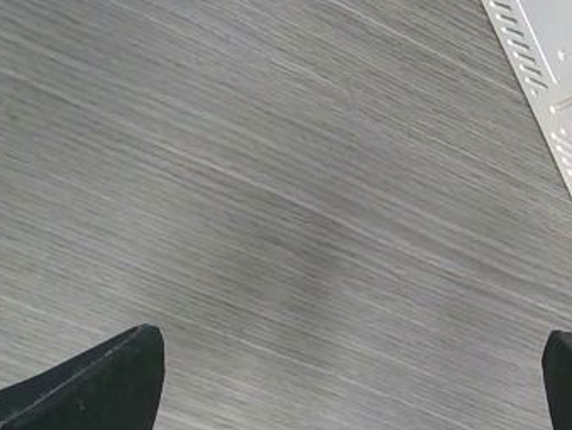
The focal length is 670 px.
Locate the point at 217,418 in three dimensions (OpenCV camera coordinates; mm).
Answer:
(-29, 87, 282)

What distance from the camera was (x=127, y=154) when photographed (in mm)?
288

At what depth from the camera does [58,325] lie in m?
0.278

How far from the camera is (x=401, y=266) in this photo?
0.298 meters

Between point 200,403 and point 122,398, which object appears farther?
point 200,403

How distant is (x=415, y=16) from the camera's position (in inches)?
12.18

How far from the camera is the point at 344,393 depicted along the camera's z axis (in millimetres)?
289

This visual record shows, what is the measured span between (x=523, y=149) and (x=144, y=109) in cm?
17.4

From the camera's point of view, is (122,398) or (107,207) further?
(107,207)

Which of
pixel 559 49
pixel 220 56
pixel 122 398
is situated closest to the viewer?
pixel 122 398

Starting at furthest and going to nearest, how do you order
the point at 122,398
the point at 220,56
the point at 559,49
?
the point at 220,56, the point at 559,49, the point at 122,398

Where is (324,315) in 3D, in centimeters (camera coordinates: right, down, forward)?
(1.7, 4.5, 29.2)

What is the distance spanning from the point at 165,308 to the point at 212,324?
2.1cm

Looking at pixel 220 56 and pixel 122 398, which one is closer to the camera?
pixel 122 398

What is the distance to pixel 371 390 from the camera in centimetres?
29.1

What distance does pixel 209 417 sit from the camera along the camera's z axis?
281mm

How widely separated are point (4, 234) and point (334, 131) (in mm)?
143

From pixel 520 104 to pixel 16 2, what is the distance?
0.224 m

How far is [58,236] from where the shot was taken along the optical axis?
0.281 m

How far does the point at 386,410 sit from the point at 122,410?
18.8 cm

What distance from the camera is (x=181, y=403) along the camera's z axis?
28.1 cm

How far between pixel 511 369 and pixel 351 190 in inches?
4.49

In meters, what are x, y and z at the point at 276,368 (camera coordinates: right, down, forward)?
(-0.004, 0.067, 0.287)
